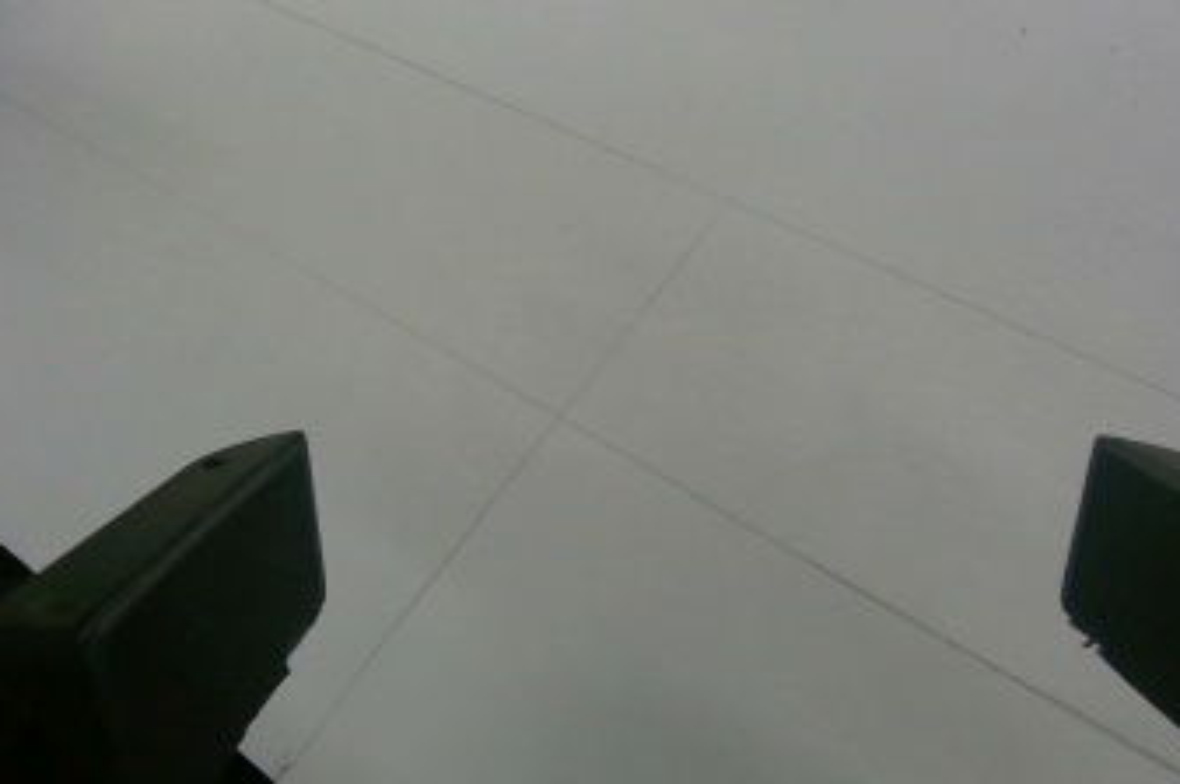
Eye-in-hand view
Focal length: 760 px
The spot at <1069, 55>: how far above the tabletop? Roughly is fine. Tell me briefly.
It's 0 cm up.
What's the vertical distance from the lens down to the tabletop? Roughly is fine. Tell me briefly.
The camera is at 18 cm.
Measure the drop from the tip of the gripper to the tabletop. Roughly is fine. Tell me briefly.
The drop is 8 cm.
